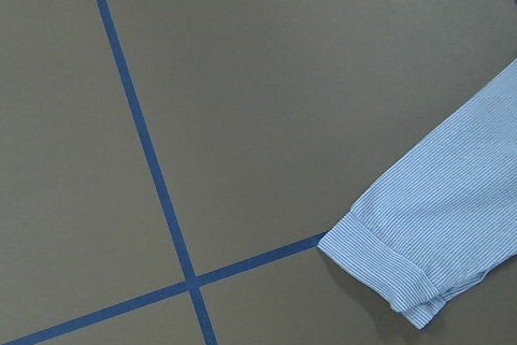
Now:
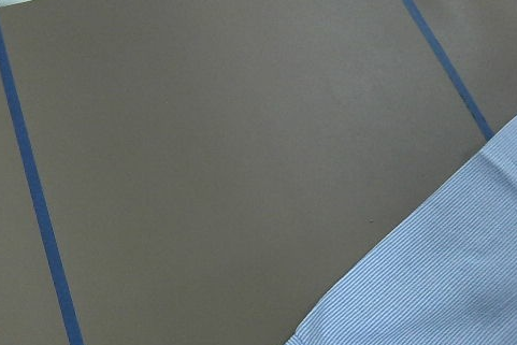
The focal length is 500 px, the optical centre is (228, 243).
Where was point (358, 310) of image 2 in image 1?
[406, 191]
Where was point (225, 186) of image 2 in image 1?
[290, 90]
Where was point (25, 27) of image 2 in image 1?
out of view
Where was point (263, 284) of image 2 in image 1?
[324, 171]
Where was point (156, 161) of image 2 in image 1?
[231, 71]
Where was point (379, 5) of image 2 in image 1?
out of view
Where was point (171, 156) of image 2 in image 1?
[244, 66]
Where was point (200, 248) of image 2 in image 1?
[269, 143]
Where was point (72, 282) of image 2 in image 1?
[166, 172]
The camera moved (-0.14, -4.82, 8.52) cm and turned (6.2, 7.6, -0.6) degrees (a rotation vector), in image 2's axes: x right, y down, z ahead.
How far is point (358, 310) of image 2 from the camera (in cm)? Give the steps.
In image 1: (406, 191)
Lens distortion: small
Corrected for the turn = (406, 191) rotated by (-6.2, -7.6, 0.6) degrees = (334, 248)
Disparity in y = 248 - 310 = -62 px
Pixels from centre = 248 - 243 = 5 px
Depth = (focal length * move down - pixels from centre * move ahead) / disparity = (500 * (-4.82) - 5 * 8.52) / (-62) = (-2410 - 42.6) / (-62) = -2452.6 / (-62) = 39.6 cm
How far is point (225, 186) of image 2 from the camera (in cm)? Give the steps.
In image 1: (290, 90)
Lens distortion: small
Corrected for the turn = (290, 90) rotated by (-6.2, -7.6, 0.6) degrees = (224, 149)
Disparity in y = 149 - 186 = -37 px
Pixels from centre = 149 - 243 = -94 px
Depth = (focal length * move down - pixels from centre * move ahead) / disparity = (500 * (-4.82) - (-94) * 8.52) / (-37) = (-2410 - (-800.88)) / (-37) = -1609.12 / (-37) = 43.5 cm
